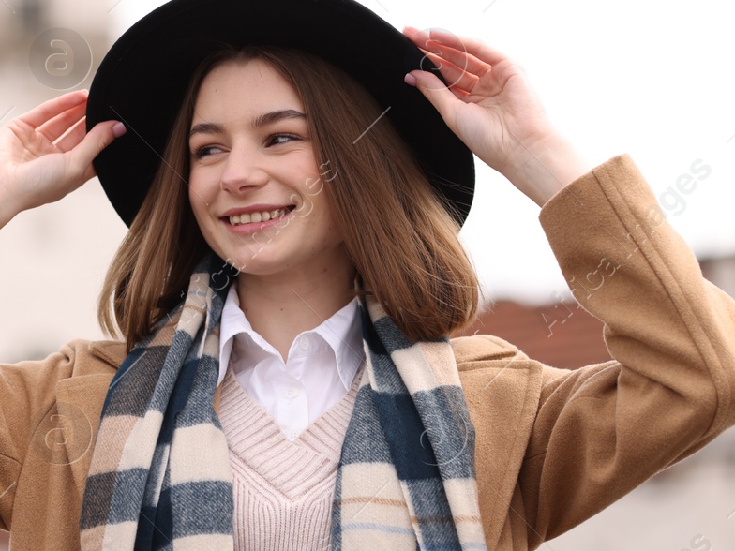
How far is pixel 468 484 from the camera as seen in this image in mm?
2345

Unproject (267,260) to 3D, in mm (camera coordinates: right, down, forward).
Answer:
(-162, -25, 2518)

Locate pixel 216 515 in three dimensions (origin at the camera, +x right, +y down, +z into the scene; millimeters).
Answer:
(-227, 361, 2330)

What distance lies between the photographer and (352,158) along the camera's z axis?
257cm

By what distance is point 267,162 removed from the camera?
253 cm

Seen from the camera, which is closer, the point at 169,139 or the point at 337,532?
the point at 337,532

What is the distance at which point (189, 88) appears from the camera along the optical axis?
2.68m

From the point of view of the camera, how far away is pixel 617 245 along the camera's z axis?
2306 millimetres

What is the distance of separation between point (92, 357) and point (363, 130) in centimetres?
60

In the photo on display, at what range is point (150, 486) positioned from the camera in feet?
7.78

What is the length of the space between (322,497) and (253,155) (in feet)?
1.86

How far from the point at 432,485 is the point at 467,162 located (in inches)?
24.9

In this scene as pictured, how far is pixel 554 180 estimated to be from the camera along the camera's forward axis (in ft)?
7.91

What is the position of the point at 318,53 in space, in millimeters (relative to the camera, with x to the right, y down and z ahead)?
(-84, -379, 2655)

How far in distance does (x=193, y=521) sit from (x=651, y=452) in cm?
68

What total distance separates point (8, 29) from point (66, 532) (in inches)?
1217

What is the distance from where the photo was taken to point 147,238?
105 inches

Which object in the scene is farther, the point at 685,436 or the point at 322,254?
the point at 322,254

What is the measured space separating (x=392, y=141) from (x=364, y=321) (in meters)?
0.32

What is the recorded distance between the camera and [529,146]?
246 centimetres
